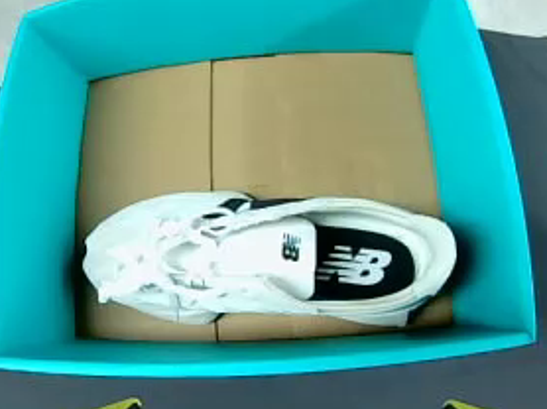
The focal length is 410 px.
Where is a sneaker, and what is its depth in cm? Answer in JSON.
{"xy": [178, 256], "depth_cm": 28.2}
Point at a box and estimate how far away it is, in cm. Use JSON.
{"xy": [339, 4], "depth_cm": 31.2}
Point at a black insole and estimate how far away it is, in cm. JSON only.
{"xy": [363, 264], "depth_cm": 31.3}
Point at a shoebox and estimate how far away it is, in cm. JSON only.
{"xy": [331, 69], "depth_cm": 38.4}
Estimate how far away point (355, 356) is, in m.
0.22
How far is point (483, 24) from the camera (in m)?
1.24
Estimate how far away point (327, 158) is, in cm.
37.3
